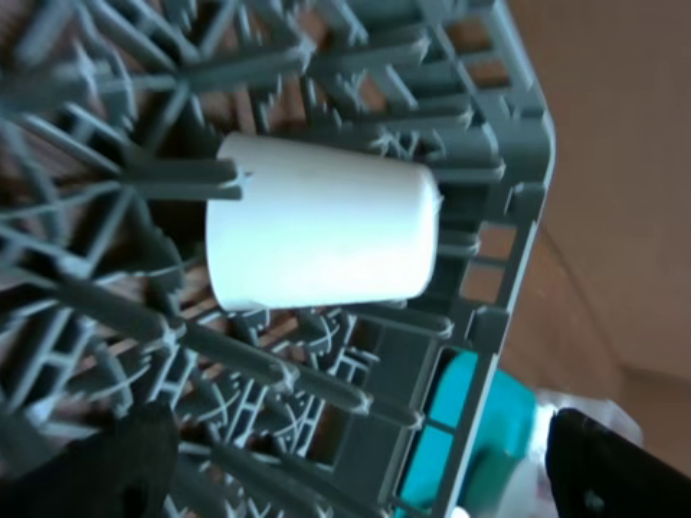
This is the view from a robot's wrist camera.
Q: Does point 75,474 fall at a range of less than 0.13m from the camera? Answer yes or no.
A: yes
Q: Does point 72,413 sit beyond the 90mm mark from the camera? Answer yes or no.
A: yes
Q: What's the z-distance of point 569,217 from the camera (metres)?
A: 0.572m
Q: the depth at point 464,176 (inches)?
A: 14.0in
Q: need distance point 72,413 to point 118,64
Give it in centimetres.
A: 14.6cm
